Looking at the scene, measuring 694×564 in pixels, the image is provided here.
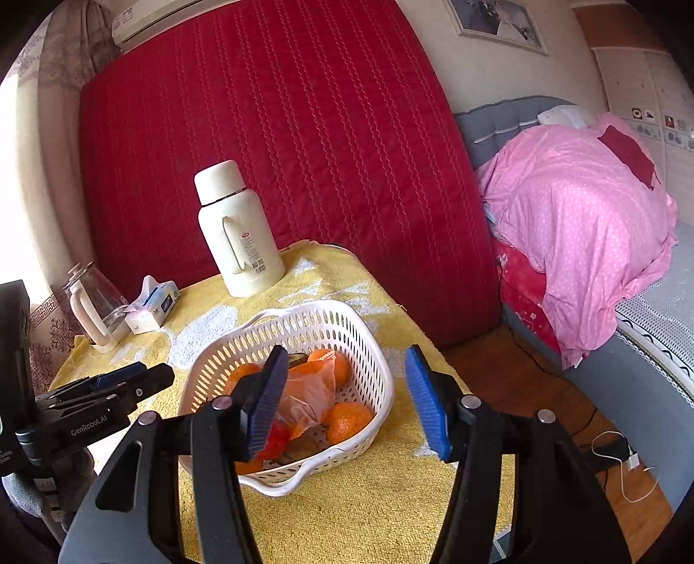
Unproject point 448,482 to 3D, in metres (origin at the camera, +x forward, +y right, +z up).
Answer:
(0.138, 0.073, -0.139)

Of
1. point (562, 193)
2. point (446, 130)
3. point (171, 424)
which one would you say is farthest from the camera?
point (446, 130)

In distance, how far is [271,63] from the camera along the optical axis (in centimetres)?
78.6

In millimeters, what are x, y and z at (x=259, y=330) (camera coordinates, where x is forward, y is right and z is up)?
(256, -85, -47)

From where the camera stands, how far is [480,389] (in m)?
0.889

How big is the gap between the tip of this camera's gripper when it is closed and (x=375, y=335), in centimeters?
18.0

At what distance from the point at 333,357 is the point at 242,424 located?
151mm

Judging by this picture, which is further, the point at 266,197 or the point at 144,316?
the point at 266,197

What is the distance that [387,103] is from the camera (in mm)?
892

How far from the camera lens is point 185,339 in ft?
1.245

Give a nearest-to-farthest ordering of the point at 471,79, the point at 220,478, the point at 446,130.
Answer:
the point at 220,478, the point at 446,130, the point at 471,79

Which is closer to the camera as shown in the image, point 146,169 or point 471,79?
point 146,169

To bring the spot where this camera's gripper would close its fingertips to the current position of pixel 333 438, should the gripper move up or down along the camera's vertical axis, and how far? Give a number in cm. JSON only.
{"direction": "down", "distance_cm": 7.6}

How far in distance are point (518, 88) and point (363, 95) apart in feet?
4.064

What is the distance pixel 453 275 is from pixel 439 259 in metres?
0.102

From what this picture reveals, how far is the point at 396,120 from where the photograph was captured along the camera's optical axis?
912 mm

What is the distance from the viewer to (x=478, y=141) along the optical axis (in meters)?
1.130

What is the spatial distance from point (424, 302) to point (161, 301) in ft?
3.104

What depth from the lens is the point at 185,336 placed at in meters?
0.392

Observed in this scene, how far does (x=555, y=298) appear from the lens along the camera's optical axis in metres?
0.708

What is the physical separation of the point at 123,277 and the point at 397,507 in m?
1.299

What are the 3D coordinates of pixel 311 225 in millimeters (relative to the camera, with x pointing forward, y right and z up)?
(968, -120, 218)

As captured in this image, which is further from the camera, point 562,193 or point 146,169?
point 146,169

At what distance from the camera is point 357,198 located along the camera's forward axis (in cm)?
96.4

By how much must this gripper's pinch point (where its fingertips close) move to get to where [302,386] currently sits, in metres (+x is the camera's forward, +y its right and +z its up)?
(0.059, -0.032, -0.040)

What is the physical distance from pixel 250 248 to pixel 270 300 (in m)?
0.098

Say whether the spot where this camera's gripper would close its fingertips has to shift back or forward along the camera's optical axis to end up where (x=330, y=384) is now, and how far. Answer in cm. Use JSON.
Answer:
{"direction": "forward", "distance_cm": 7.9}
